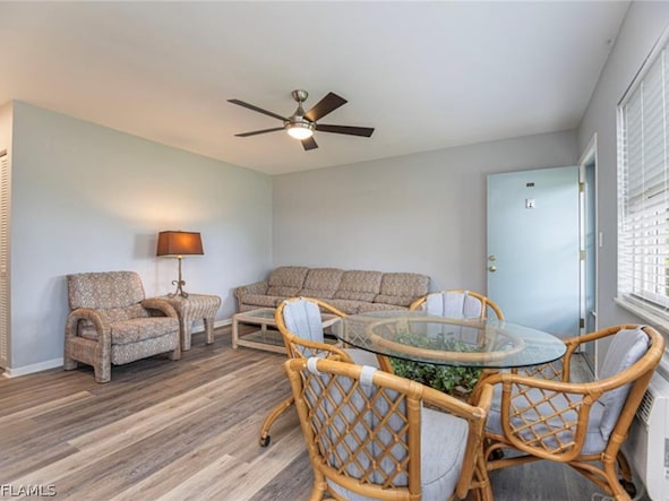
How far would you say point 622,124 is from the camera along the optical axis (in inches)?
85.4

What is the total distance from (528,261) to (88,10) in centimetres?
424

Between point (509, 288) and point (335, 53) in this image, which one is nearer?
point (335, 53)

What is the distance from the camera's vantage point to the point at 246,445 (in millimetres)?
2030

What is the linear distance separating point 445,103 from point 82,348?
13.1 ft

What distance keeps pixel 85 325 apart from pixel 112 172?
5.50ft

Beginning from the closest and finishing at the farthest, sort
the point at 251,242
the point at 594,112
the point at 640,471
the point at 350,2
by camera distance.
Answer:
1. the point at 640,471
2. the point at 350,2
3. the point at 594,112
4. the point at 251,242

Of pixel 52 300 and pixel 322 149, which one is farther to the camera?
pixel 322 149

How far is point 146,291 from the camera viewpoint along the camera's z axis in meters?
4.17

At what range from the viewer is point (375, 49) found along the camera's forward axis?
7.47 feet

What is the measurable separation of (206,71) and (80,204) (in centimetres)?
213

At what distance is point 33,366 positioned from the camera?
3206 mm

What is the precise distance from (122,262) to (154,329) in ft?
3.74

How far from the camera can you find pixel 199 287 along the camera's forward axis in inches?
188

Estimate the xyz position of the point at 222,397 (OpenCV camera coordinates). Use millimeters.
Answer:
(-877, 1153, 2674)

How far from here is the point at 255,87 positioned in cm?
279

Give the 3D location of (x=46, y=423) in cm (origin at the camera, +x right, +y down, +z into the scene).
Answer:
(-190, 115, 227)

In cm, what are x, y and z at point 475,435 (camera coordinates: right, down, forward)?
(40, 53, 97)

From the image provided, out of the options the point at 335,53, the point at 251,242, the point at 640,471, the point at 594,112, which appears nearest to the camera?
the point at 640,471

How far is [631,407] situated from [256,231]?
5.21 meters

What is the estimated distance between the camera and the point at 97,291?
3466 millimetres

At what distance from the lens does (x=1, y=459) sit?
6.19ft

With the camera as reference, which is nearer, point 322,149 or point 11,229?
point 11,229
